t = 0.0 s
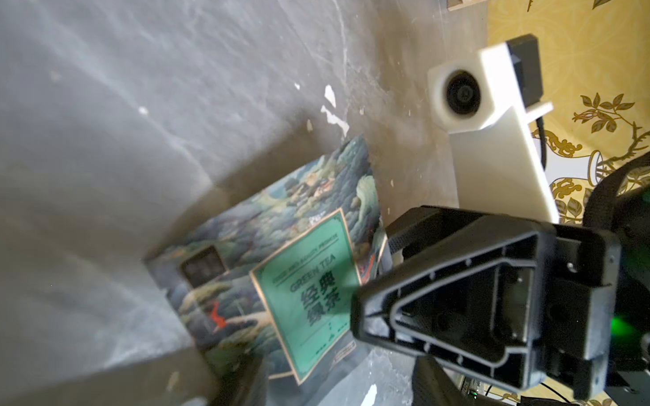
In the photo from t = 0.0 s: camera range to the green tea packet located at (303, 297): 4 inches.
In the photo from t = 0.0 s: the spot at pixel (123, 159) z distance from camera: 3 inches.
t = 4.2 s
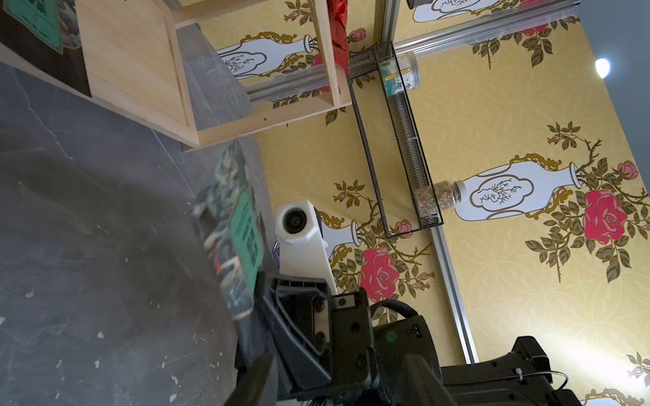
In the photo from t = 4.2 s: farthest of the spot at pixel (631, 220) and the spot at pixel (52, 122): The spot at pixel (631, 220).
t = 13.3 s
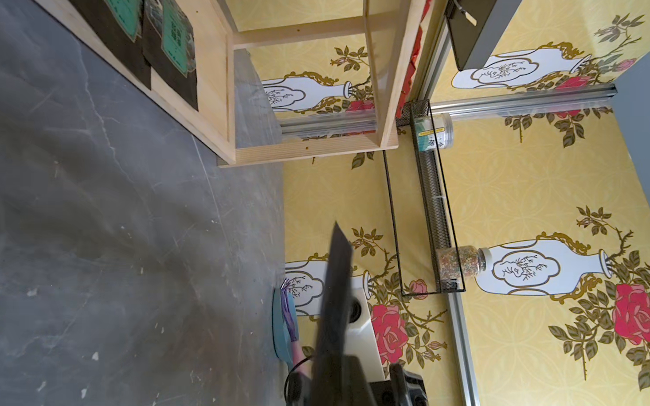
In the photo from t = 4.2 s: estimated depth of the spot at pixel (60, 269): 8 inches.
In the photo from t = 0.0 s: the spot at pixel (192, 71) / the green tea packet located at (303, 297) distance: 3 inches.
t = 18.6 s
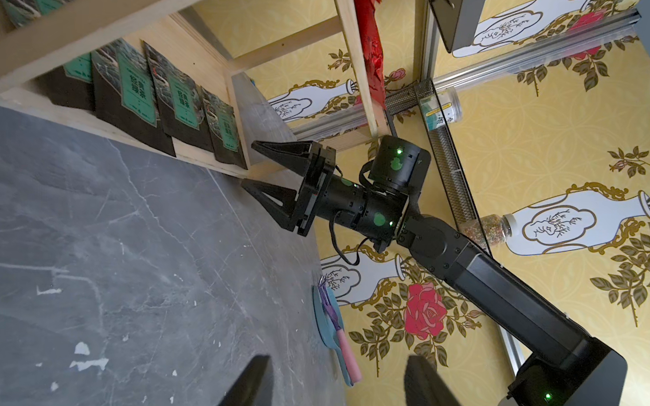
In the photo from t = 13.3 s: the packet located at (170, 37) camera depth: 10 inches.
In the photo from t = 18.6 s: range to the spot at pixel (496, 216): 25 inches.
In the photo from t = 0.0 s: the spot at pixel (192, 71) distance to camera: 3 inches.
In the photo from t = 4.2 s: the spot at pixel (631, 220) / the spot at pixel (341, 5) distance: 36 inches.
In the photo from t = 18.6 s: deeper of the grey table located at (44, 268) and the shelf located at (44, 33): The grey table.
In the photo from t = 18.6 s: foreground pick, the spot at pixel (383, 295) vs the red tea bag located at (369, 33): The red tea bag located at (369, 33).
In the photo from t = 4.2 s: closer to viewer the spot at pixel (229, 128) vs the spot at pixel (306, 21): The spot at pixel (229, 128).
